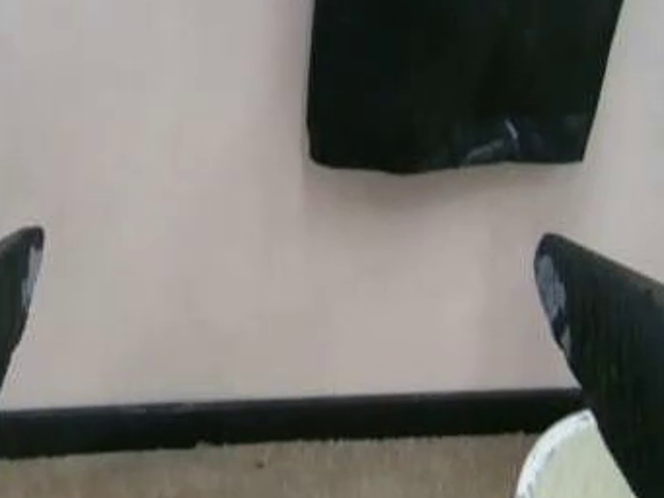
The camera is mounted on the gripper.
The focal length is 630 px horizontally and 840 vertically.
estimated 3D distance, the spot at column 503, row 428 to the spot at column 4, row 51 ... 28.1 inches
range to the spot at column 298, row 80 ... 26.1 inches
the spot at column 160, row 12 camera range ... 23.8 inches
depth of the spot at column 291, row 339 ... 30.7 inches
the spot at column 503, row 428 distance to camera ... 35.3 inches
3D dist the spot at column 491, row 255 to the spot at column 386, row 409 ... 7.9 inches
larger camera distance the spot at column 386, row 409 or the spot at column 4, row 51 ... The spot at column 386, row 409
